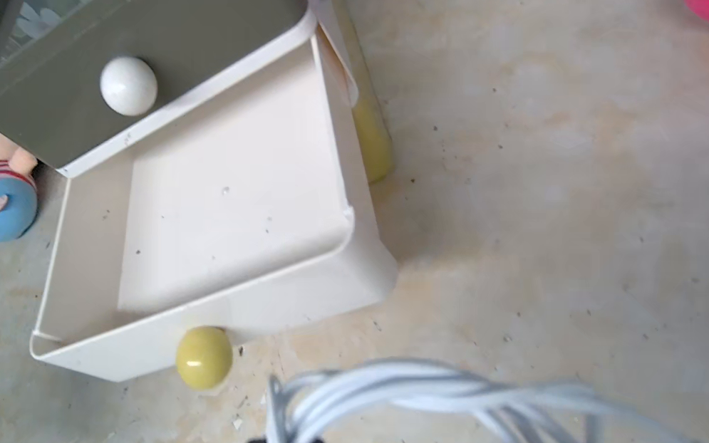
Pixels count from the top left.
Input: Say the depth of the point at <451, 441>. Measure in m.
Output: roughly 0.28 m
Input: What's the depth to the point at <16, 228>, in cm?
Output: roughly 52 cm
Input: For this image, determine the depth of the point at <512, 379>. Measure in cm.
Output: roughly 28 cm
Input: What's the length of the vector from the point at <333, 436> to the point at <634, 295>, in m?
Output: roughly 0.18 m
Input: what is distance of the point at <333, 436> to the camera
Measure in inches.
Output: roughly 12 in
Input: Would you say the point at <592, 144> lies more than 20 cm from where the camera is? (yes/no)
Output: yes
